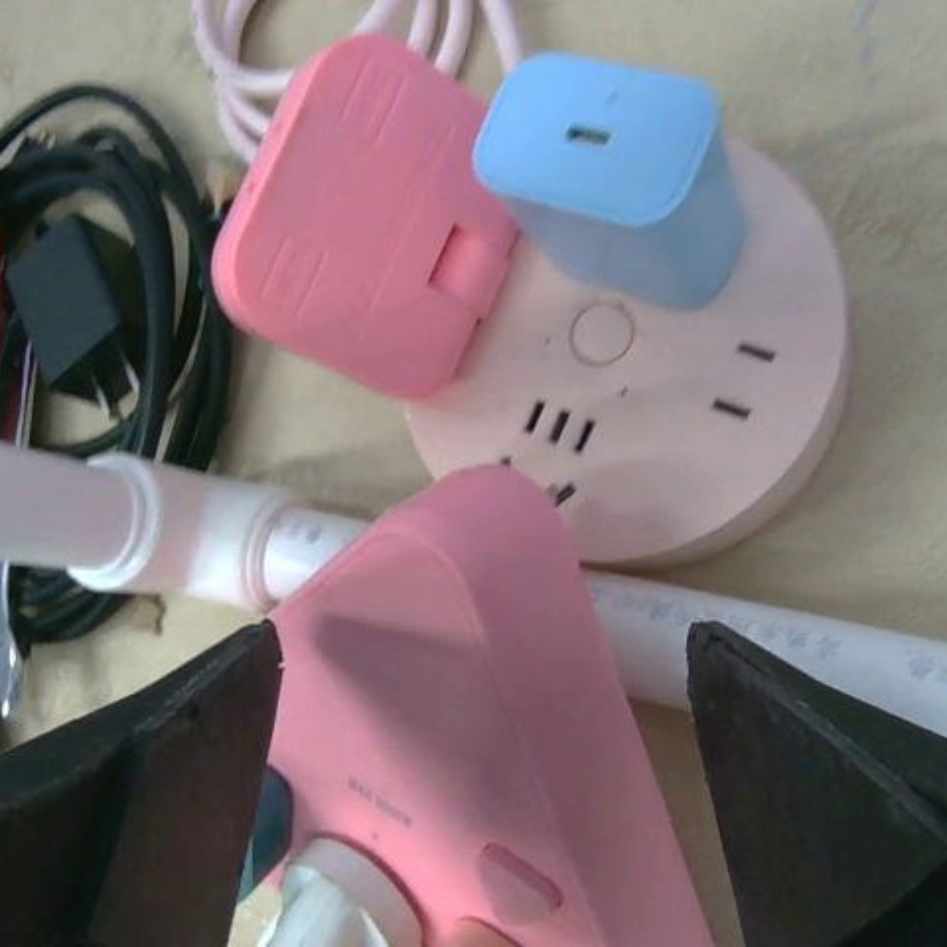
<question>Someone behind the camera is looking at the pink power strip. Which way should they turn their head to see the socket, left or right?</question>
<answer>Right</answer>
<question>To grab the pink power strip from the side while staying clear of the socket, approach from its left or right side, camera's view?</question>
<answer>Left</answer>
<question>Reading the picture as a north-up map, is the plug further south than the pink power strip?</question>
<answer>No</answer>
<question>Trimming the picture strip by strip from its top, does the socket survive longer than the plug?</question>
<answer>Yes</answer>
